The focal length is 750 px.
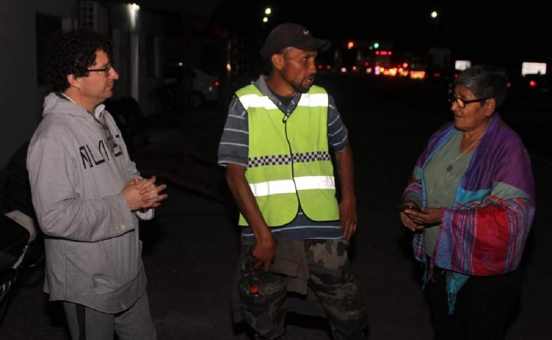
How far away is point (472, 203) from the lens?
3787mm

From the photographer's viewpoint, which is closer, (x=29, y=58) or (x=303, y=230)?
(x=303, y=230)

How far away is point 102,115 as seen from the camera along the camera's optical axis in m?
3.73

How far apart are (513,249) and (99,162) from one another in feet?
6.72

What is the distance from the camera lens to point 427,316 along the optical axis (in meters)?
6.06

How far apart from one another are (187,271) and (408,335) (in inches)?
95.3

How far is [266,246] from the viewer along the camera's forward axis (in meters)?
3.86

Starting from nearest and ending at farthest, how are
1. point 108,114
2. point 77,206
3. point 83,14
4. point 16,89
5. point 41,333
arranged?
point 77,206 < point 108,114 < point 41,333 < point 16,89 < point 83,14

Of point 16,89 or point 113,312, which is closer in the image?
point 113,312

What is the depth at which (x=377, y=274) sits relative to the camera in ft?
23.7

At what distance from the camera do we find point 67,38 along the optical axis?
11.3 ft

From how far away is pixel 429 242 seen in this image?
4.03 m

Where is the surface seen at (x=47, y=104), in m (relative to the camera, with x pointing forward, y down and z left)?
(3.43, -0.30, 1.04)

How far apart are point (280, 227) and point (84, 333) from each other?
44.7 inches

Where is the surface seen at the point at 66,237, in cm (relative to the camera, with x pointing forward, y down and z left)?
(329, 29, 92)

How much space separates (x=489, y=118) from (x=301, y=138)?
39.0 inches

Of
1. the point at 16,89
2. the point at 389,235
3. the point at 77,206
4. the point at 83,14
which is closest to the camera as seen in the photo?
the point at 77,206

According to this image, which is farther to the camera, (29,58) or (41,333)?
(29,58)

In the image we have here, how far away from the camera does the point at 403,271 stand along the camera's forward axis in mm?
7332

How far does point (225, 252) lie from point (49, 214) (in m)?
4.71

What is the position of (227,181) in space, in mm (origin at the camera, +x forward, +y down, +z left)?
(3977, 62, 254)

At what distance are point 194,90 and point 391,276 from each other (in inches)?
869

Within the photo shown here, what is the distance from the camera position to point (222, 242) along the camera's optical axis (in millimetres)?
8281
